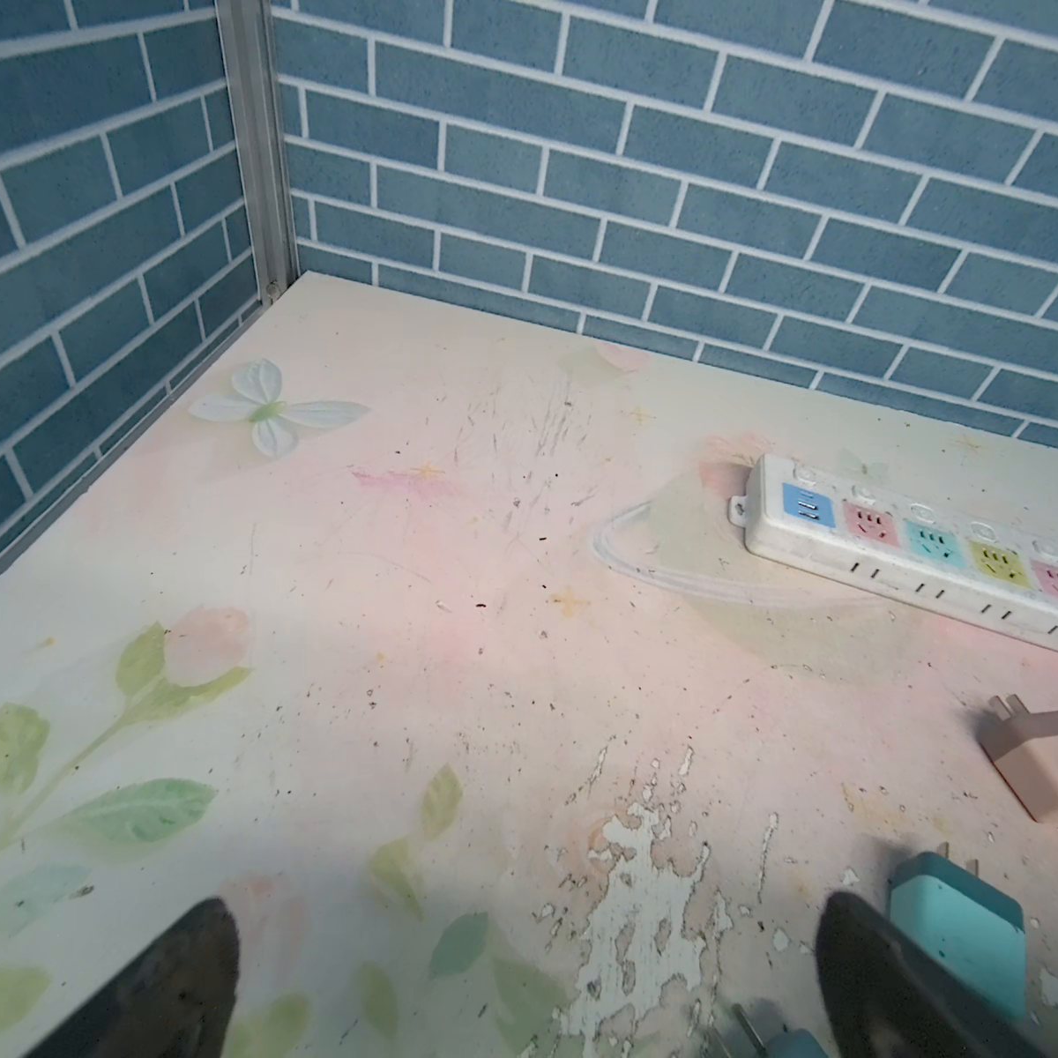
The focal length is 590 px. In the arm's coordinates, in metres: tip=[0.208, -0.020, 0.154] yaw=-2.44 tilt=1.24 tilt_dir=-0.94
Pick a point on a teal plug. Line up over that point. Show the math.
Teal plug: pixel (958, 916)
Spot straight below the gripper: (444, 1049)
Error right in the picture: about 0.196 m
Error up in the picture: about 0.038 m
Picture right, in the arm's axes = (cos(yaw), sin(yaw)) = (cos(-2.44), sin(-2.44)) = (-0.764, -0.645)
Picture up, in the arm's axes = (-sin(yaw), cos(yaw)) = (0.645, -0.764)
Move = error right * picture right + error up * picture up = 0.196 * (-0.764, -0.645) + 0.038 * (0.645, -0.764) = (-0.125, -0.155) m
Goal = tip + move = (0.208, -0.020) + (-0.125, -0.155) = (0.083, -0.175) m
Distance to move = sqrt((-0.125)^2 + (-0.155)^2) = 0.199 m
Lined up already (within 0.02 m)? 0.199 >= 0.02, so no
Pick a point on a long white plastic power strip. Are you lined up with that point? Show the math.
Long white plastic power strip: pixel (964, 567)
Spot straight below the gripper: (444, 1049)
Error right in the picture: about 0.304 m
Error up in the picture: about 0.226 m
Picture right, in the arm's axes = (cos(yaw), sin(yaw)) = (cos(-2.44), sin(-2.44)) = (-0.764, -0.645)
Picture up, in the arm's axes = (-sin(yaw), cos(yaw)) = (0.645, -0.764)
Move = error right * picture right + error up * picture up = 0.304 * (-0.764, -0.645) + 0.226 * (0.645, -0.764) = (-0.086, -0.369) m
Goal = tip + move = (0.208, -0.020) + (-0.086, -0.369) = (0.122, -0.389) m
Distance to move = sqrt((-0.086)^2 + (-0.369)^2) = 0.379 m
Lined up (within 0.02 m)? 0.379 >= 0.02, so no
